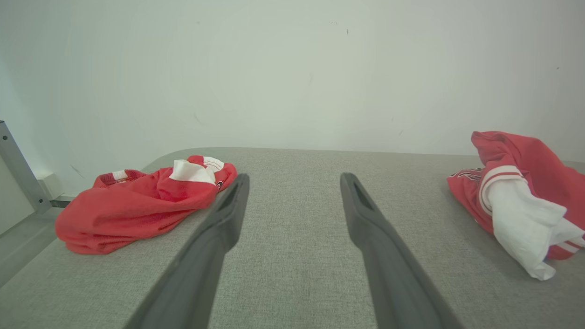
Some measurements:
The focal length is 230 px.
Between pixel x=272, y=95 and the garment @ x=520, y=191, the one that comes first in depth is the garment @ x=520, y=191.
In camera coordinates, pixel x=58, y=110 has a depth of 25.8 in.
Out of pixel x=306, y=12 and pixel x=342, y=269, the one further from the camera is pixel x=306, y=12.
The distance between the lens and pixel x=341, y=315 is 7.4 in.
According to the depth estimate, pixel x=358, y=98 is 24.4 in from the camera.
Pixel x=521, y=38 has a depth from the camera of 21.4 in.
